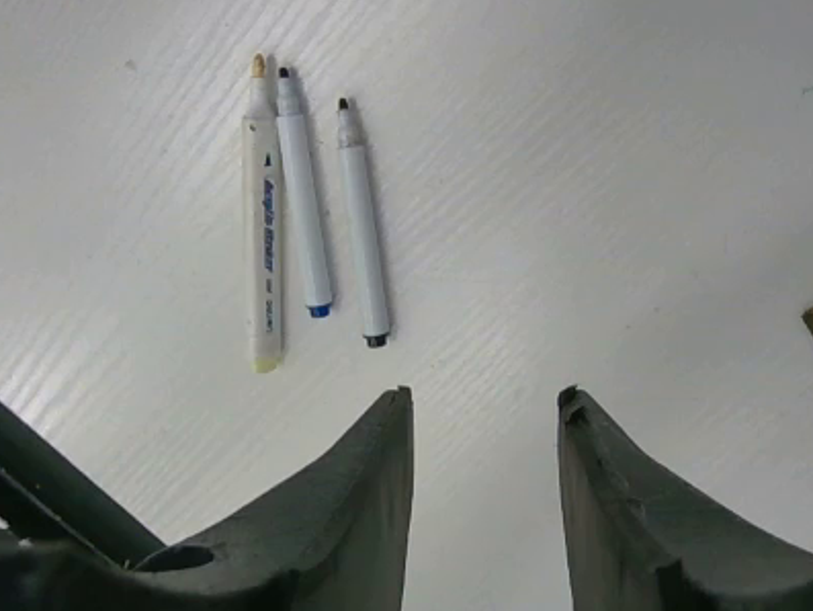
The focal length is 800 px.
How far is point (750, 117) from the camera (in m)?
0.251
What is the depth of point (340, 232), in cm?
28.3
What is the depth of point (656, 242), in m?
0.268
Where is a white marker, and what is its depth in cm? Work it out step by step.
Pixel: (365, 247)
Edges: (345, 98), (379, 346)
Span in the image = sqrt((379 - 345)^2 + (346 - 98)^2) = 250 px
Actual span ≈ 8.6 cm
Distance from the camera = focal length * actual span / span in the image = 800 * 8.6 / 250 = 27.5 cm
